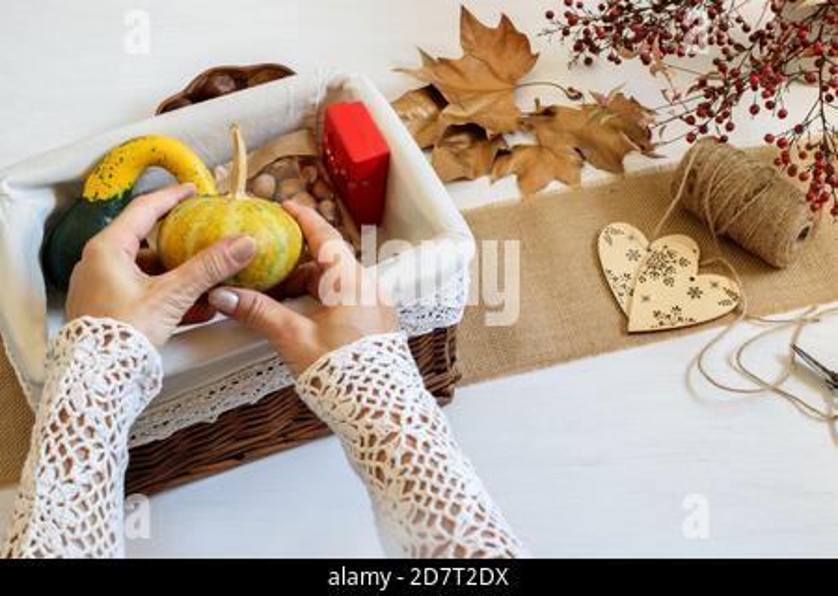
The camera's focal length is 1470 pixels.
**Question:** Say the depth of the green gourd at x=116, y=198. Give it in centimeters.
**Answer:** 111.9 centimeters

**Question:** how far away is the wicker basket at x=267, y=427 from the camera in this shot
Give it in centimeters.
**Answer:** 115.0 centimeters

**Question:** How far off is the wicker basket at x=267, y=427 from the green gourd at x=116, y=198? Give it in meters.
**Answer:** 0.211 meters

